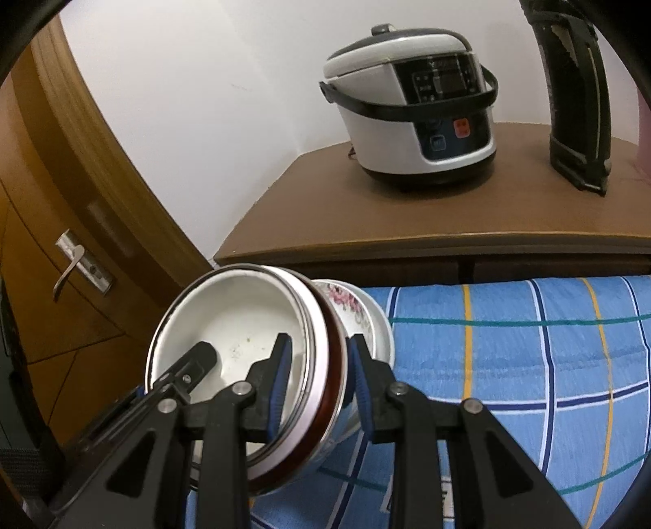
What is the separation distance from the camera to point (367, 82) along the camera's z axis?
0.192 meters

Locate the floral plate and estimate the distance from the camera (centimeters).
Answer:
(354, 309), 21.9 centimeters

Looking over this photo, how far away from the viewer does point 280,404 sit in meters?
0.082

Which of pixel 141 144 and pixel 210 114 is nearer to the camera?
pixel 141 144

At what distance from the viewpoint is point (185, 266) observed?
34.0 cm

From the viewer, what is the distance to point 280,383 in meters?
0.089

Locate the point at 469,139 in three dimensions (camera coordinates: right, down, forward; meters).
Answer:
(0.168, -0.154, 0.207)

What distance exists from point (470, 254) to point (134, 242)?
0.423 meters

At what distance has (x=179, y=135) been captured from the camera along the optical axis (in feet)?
1.018

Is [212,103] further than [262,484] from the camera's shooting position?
Yes

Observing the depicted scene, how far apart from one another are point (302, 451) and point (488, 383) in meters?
0.169

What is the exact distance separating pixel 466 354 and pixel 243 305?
0.184m

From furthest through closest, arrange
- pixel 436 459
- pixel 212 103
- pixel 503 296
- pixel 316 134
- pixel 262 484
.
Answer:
pixel 316 134, pixel 212 103, pixel 503 296, pixel 262 484, pixel 436 459

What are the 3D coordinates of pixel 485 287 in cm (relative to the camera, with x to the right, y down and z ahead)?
(17.3, 0.9, 21.5)

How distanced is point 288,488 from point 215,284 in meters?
0.184

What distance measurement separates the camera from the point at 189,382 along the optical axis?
4.72 inches

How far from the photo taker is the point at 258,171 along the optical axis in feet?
1.594

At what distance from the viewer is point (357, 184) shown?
0.366 meters

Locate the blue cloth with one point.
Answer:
(529, 346)
